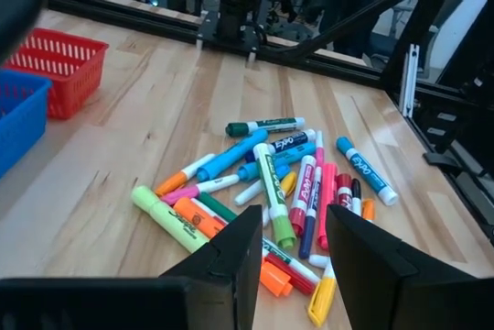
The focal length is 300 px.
If a curtain were drawn across the photo starting from the right edge, would the pink highlighter at (x=329, y=168) be hidden before the centre is?
yes
Scanning the image like a line of Arabic text, which would you come to first, the pink marker at (x=222, y=182) or the pink highlighter at (x=329, y=168)?
the pink highlighter
To move the blue basket at (x=10, y=95) closer to the middle of the picture, which way would it have to go, left or right?
right
